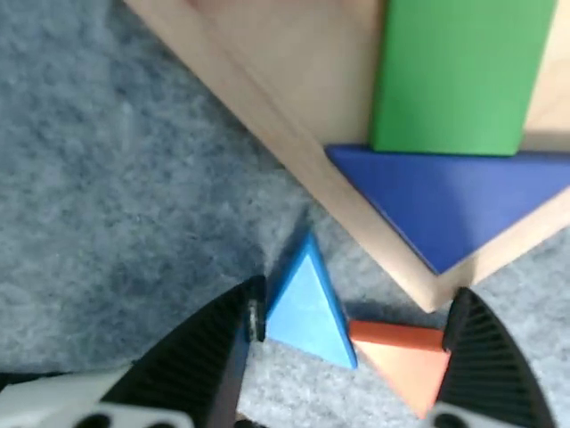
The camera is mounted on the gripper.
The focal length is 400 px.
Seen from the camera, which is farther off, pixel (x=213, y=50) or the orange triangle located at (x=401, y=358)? orange triangle located at (x=401, y=358)
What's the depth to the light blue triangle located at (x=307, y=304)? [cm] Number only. 11.4
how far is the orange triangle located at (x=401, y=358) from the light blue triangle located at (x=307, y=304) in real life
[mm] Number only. 35
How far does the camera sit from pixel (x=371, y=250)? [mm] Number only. 111
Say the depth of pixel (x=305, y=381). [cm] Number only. 14.0
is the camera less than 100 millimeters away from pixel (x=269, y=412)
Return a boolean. False
